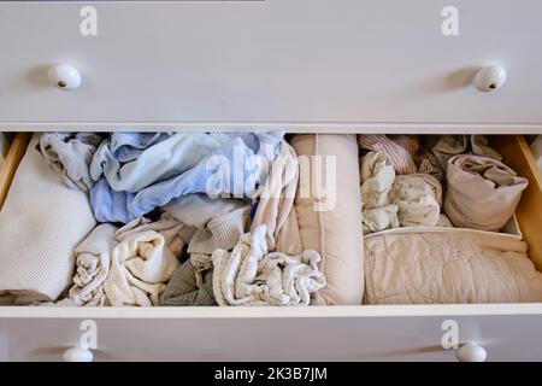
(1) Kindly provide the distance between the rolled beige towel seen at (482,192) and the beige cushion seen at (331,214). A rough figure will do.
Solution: About 221 mm
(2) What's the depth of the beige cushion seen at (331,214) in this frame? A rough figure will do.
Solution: About 928 mm
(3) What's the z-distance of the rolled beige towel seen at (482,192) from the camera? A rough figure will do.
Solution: About 959 mm
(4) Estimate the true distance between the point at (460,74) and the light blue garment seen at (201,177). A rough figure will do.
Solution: About 367 mm
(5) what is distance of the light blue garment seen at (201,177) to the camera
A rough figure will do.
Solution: About 916 mm
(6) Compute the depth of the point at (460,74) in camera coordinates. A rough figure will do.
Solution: About 872 mm
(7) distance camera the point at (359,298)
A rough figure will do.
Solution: About 902 mm
